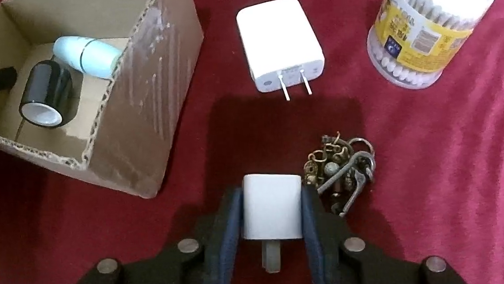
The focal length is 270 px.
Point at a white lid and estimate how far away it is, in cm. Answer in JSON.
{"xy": [37, 113], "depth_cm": 13.5}
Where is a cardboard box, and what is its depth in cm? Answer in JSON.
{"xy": [117, 142], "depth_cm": 9.3}
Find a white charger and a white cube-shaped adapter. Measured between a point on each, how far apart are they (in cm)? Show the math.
White charger: pixel (282, 47), depth ≈ 14.8 cm
White cube-shaped adapter: pixel (272, 198), depth ≈ 11.2 cm
Gap across the image ≈ 7.4 cm
Depth gap = 14.8 - 11.2 = 3.6 cm
Straight-line distance = sqrt(gap across the image^2 + depth gap^2) = sqrt(7.4^2 + 3.6^2) = 8.2 cm
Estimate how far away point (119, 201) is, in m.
0.14
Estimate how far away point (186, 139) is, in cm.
15.3
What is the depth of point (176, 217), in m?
0.14
